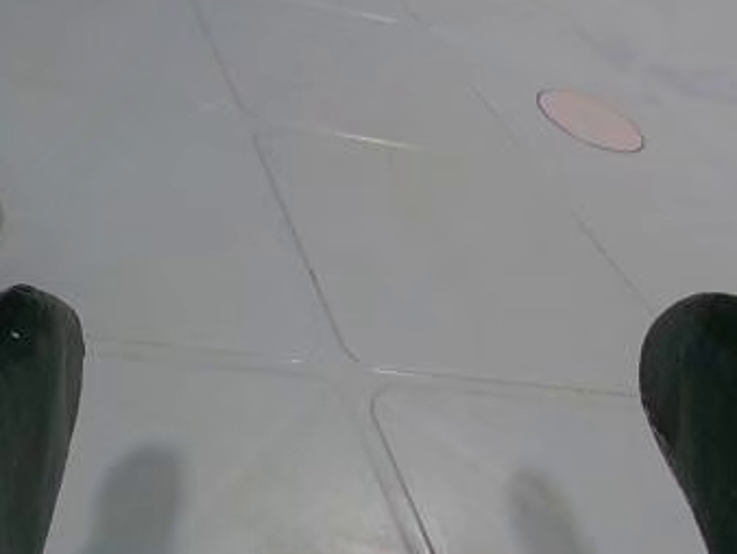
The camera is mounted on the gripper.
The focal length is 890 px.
Q1. is the surface at <681, 241> further away than 800 mm from cam
(yes/no)
A1. no

Q2. is the surface at <578, 225> closer than 200 mm to the camera
(yes/no)
A2. no

Q3. Would the surface at <291, 166> be more than 200 mm from the camera in this shot? (yes/no)
A3. yes

Q4. Which is at less depth: the surface at <297, 441> or the surface at <278, 297>?
A4. I'd say the surface at <297, 441>.

Q5. What's the depth to the surface at <46, 267>?
A5. The depth is 205 mm.

Q6. Camera-to-surface at <408, 533> range?
A6. The surface at <408, 533> sits about 186 mm away.

Q7. If I drew a straight line from the surface at <278, 297> to the surface at <408, 533>, how long would it be?
A7. Close to 72 mm.

